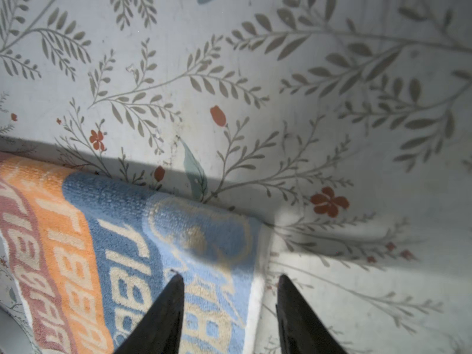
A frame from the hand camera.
Suppose a camera move to centre the tape roll at (0, 334) is too large. Which side of centre will the tape roll at (0, 334) end up on, right or left? Answer: right
Which half of the picture (left or right) would you mask so that the tape roll at (0, 334) stays visible? Answer: right
